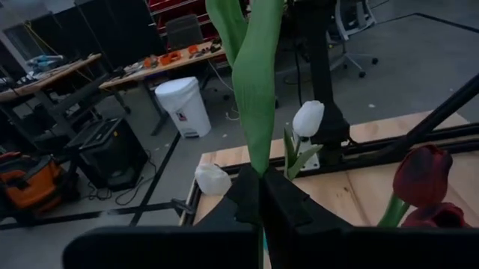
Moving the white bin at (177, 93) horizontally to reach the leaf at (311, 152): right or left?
Right.

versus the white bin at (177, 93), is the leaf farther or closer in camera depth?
Closer.

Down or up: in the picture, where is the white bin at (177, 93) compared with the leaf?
Up.

